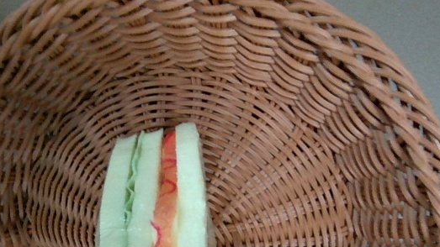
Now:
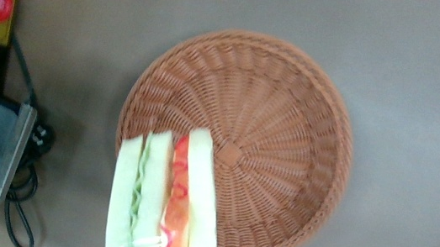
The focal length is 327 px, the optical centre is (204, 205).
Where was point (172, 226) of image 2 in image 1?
moved
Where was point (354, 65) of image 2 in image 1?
out of view
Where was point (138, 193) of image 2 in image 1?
moved
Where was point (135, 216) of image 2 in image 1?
moved
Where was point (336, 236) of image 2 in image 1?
out of view
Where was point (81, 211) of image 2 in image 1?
out of view
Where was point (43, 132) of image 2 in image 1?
out of view
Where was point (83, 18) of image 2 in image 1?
out of view
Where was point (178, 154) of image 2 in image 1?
moved
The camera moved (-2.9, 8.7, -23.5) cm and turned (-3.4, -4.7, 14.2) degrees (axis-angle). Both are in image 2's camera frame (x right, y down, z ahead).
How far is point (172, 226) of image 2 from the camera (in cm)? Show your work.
Match in image 1: it moved, so can't triangulate
Estimated depth ~ 12.7 cm
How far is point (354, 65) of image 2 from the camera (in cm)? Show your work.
Match in image 1: out of view, so can't triangulate
Estimated depth ~ 40.1 cm
